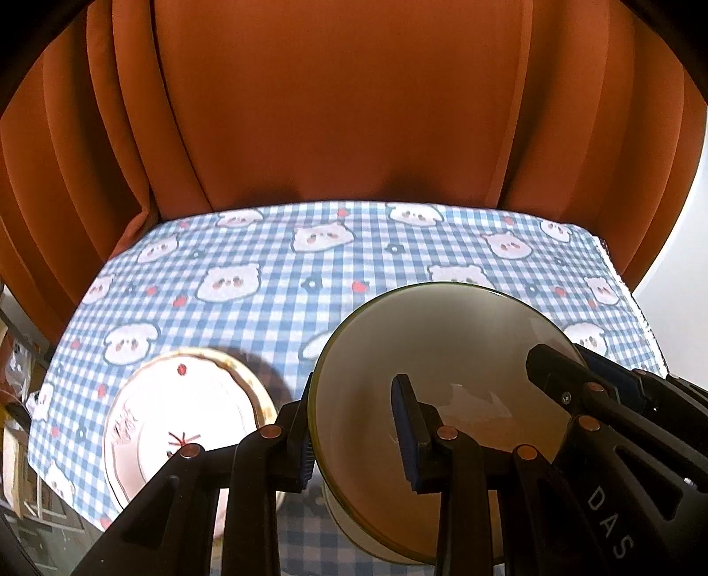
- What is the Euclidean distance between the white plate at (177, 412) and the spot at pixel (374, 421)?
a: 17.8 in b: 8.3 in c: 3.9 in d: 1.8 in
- b: 8.3 in
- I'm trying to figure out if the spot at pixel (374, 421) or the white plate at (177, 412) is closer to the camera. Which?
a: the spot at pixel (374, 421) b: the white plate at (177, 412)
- a: the spot at pixel (374, 421)
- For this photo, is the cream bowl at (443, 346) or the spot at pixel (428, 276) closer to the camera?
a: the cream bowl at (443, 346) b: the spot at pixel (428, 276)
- a: the cream bowl at (443, 346)
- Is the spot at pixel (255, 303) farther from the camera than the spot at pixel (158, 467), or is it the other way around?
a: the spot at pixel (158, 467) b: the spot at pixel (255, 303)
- b: the spot at pixel (255, 303)
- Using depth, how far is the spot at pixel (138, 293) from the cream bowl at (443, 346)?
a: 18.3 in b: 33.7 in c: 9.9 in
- a: 18.3 in
